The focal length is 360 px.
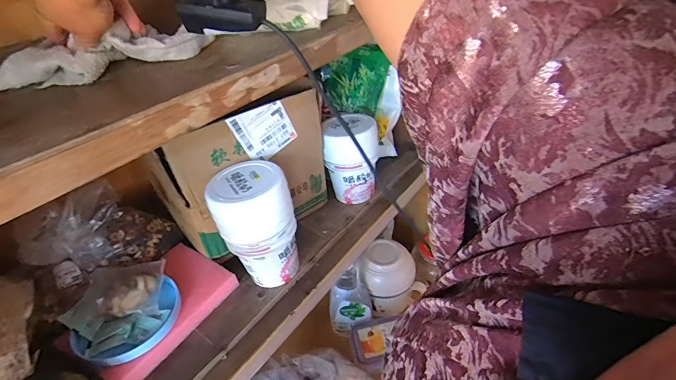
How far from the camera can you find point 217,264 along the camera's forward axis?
1.693 ft

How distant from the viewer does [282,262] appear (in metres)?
0.481

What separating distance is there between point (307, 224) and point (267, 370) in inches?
8.68

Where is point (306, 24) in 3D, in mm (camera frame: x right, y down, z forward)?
(-38, -203, 442)

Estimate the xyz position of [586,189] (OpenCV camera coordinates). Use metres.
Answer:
(0.092, 0.000, 0.133)

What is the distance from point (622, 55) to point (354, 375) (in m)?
0.622

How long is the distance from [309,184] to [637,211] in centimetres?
48.4

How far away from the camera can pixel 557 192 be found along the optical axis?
141mm

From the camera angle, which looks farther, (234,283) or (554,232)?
(234,283)

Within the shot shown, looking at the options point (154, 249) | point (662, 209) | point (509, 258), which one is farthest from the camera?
point (154, 249)

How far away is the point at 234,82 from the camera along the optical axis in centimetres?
32.1

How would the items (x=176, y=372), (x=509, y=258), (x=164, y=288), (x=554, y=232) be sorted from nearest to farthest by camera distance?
1. (x=554, y=232)
2. (x=509, y=258)
3. (x=176, y=372)
4. (x=164, y=288)

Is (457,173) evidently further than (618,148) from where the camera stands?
Yes

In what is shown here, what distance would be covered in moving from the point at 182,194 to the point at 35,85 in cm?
17.8

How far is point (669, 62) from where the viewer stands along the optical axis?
125 mm

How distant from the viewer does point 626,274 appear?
0.129 metres

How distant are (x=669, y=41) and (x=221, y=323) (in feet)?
1.592

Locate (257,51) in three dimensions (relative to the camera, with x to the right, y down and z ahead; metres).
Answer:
(-0.084, -0.145, 0.375)

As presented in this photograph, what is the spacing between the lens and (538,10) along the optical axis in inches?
5.51

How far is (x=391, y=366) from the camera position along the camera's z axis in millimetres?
287

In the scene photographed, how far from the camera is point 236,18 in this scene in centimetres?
29.7

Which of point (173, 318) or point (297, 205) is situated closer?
point (173, 318)

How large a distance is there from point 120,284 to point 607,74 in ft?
1.727
